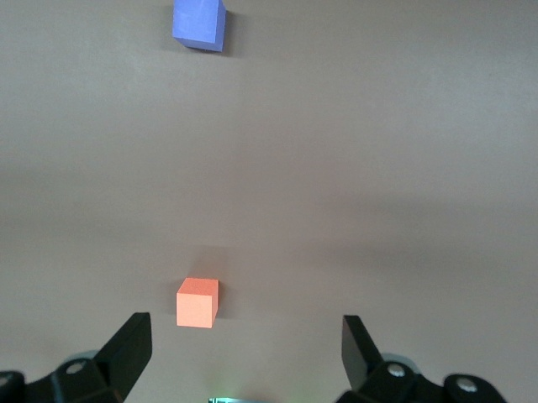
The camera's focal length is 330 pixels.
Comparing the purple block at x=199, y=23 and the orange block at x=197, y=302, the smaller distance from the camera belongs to the purple block.
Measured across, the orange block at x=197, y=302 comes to 2.9 in.
